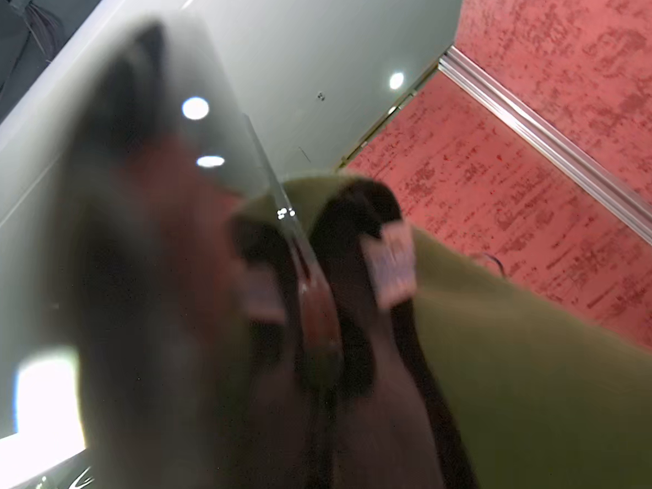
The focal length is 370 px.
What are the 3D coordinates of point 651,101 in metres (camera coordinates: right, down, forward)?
(0.426, -0.176, 0.526)

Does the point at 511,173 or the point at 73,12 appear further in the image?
the point at 73,12

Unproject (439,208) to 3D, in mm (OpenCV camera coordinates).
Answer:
(226, -68, 774)

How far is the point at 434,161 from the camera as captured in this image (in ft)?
2.583

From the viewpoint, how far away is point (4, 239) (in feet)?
5.240

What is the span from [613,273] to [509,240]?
17.4 cm

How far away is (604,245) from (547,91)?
28.0 centimetres

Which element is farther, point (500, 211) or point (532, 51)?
point (500, 211)

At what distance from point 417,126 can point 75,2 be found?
1.592 meters

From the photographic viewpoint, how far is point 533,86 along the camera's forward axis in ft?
2.223

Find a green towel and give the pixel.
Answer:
(573,408)

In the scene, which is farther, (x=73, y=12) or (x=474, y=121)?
(x=73, y=12)

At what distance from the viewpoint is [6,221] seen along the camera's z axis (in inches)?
60.71

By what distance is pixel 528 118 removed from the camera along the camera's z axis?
73.7 centimetres

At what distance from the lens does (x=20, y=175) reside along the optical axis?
1.449 m

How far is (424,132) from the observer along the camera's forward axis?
799mm

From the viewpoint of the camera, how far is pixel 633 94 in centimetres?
54.1

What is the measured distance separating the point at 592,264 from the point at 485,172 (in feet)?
0.789
